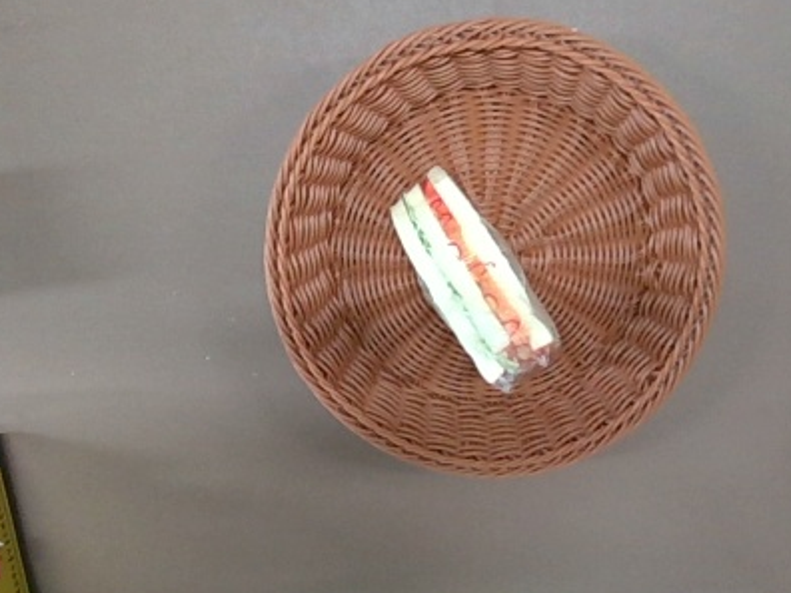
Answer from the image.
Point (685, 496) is 0.0 centimetres above the table.
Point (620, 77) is 5.8 centimetres above the table.
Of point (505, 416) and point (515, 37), point (515, 37) is higher.
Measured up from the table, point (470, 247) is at 7.7 centimetres.
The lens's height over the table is 55.1 centimetres.
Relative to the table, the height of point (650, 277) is 1.7 centimetres.
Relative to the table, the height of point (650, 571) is 0.0 centimetres.
